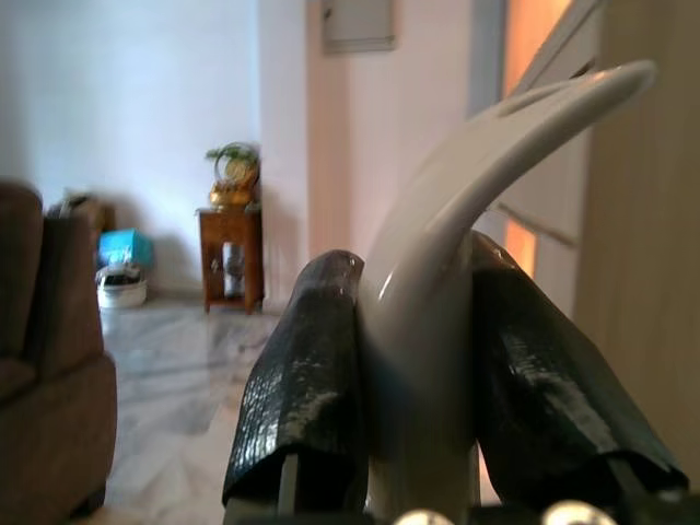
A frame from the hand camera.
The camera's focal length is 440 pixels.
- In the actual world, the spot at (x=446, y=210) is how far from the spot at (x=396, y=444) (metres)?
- 0.038m
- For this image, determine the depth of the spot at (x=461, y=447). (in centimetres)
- 7.2cm
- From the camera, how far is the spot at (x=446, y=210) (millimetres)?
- 61mm
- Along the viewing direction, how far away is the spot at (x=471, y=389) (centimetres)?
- 6.9cm
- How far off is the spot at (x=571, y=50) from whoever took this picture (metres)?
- 0.880m
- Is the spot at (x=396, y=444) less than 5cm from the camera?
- no
